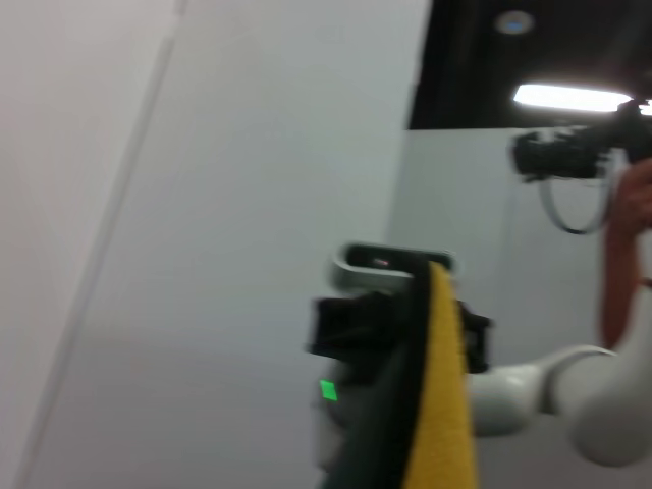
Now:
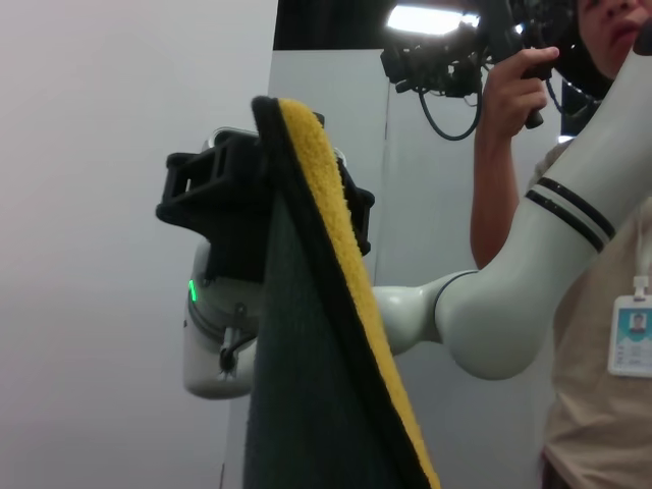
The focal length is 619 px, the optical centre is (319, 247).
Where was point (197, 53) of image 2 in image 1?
[331, 137]
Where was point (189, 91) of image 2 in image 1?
[322, 170]
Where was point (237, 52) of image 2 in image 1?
[367, 136]
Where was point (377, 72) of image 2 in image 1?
[500, 154]
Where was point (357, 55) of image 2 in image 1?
[480, 134]
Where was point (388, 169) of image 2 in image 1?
[509, 245]
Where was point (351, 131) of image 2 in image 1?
[472, 207]
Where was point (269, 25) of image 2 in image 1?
[397, 112]
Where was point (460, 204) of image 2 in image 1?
[585, 284]
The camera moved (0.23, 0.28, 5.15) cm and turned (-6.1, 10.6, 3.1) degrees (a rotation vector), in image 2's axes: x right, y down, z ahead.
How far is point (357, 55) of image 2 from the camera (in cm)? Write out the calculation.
Same point in image 1: (480, 134)
Lens distortion: small
Corrected for the turn = (480, 134) rotated by (6.1, -10.6, -3.1) degrees = (357, 63)
Disparity in y = 63 - 55 = 8 px, too small to triangulate
Depth by eye ≈ 148.5 cm
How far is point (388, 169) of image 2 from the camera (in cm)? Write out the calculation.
Same point in image 1: (509, 245)
Lens distortion: small
Corrected for the turn = (509, 245) rotated by (6.1, -10.6, -3.1) degrees = (388, 173)
Disparity in y = 173 - 169 = 4 px, too small to triangulate
Depth by eye ≈ 140.0 cm
